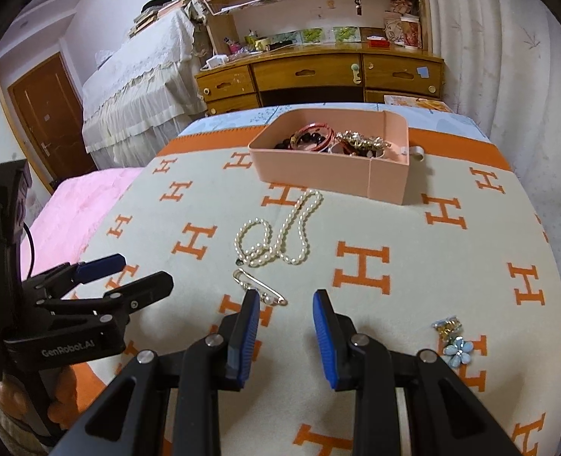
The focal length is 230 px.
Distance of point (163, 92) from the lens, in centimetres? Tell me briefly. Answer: Point (163, 92) sits about 100.1 centimetres away.
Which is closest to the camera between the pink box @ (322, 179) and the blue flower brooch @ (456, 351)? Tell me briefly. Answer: The blue flower brooch, by the look of it.
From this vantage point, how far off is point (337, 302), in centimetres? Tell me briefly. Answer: Maybe 16.2 centimetres.
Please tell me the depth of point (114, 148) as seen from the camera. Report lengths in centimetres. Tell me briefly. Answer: Looks like 141.6 centimetres.
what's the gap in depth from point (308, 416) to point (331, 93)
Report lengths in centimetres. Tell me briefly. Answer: The gap is 78.4 centimetres.
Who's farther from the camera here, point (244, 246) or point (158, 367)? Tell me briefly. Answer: I'd go with point (244, 246).
